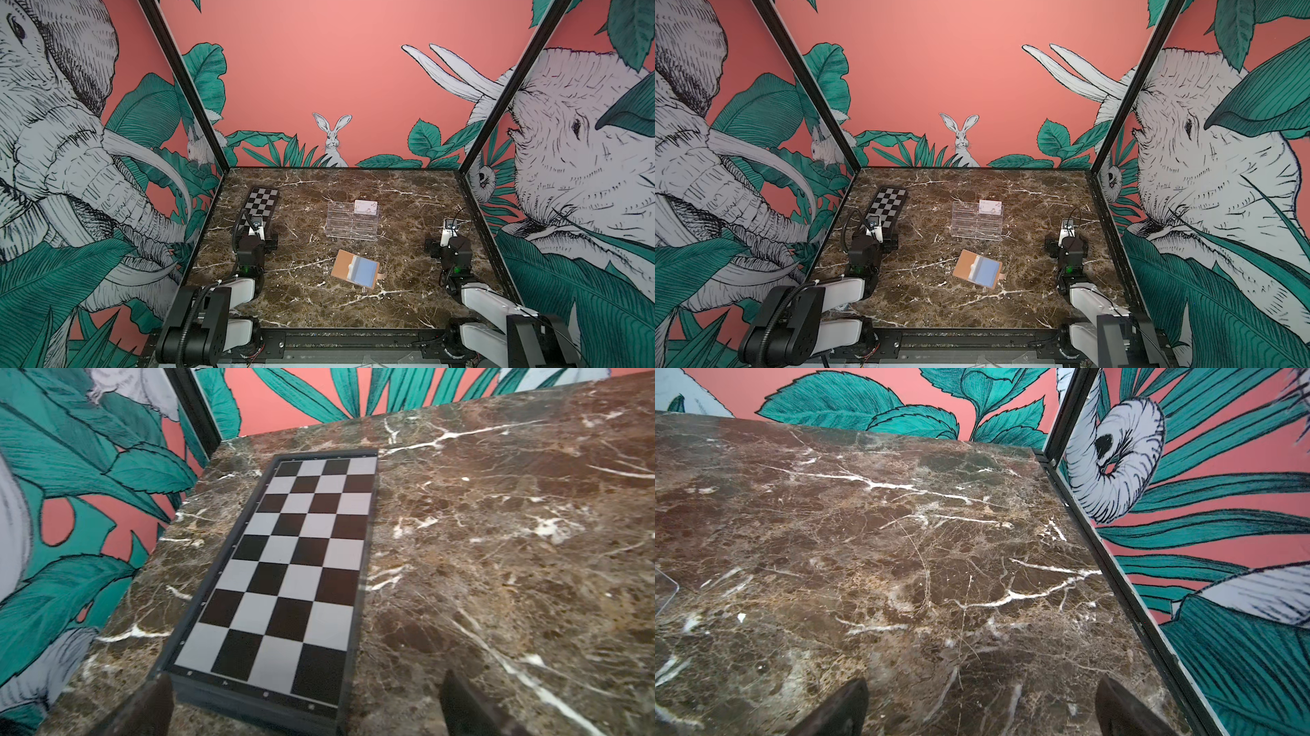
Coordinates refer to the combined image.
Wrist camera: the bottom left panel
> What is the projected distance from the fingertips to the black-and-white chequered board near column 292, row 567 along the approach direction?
Estimated 0.115 meters.
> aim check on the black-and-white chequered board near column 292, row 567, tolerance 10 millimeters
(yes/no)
no
